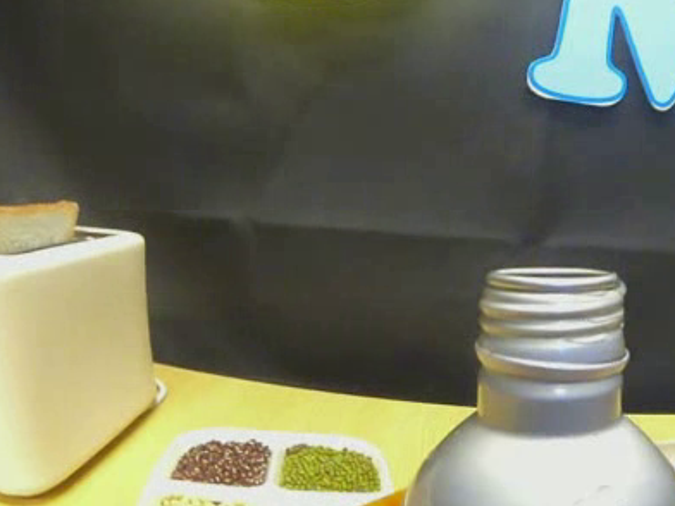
Prompt: Checking: how far is the spot at pixel 353,16 from my camera right now in m?
Response: 0.536

Prompt: I need to know: is the spot at pixel 293,147 nearer the camera than the spot at pixel 488,446 is? (Y/N)
Response: N

Prompt: What's the distance to the spot at pixel 162,4 from the camera position in m?
Response: 0.571

Prompt: Which object has the greater depth, the spot at pixel 489,350 or the spot at pixel 241,238?
Response: spot at pixel 241,238

Prompt: What depth would a depth sensor at the camera report for the spot at pixel 439,66 in m?
Response: 0.526

